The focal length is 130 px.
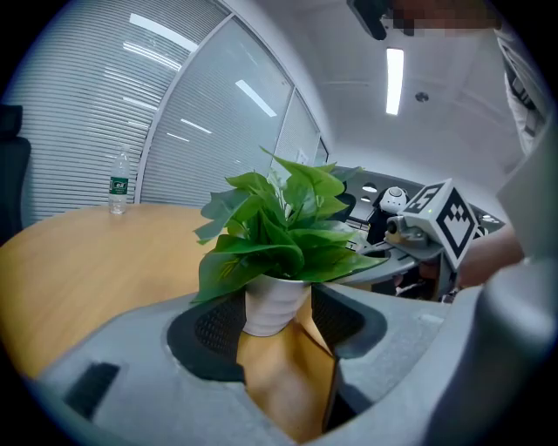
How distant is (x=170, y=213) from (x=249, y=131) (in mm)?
952

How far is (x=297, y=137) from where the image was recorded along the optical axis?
1.614m

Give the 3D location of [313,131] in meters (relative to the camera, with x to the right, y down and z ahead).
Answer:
(0.573, -1.520, 1.933)

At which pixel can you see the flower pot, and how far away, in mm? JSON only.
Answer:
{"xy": [271, 301], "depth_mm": 99}

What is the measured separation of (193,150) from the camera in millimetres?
700

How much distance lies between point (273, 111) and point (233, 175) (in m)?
0.827

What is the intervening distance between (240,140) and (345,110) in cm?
326.7

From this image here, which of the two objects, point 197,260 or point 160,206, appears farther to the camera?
point 160,206

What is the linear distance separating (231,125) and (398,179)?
10.983 ft

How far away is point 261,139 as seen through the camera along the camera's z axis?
3.757ft

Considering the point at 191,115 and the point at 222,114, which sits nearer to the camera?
the point at 191,115

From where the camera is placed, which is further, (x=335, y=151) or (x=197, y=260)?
(x=335, y=151)

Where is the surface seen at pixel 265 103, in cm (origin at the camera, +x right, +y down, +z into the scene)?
(-13.4, -113.3, 100.9)

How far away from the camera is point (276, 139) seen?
1305mm

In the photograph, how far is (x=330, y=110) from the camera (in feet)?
7.256

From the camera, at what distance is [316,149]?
222.6cm

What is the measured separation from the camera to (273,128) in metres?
1.209

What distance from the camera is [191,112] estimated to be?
0.587 meters
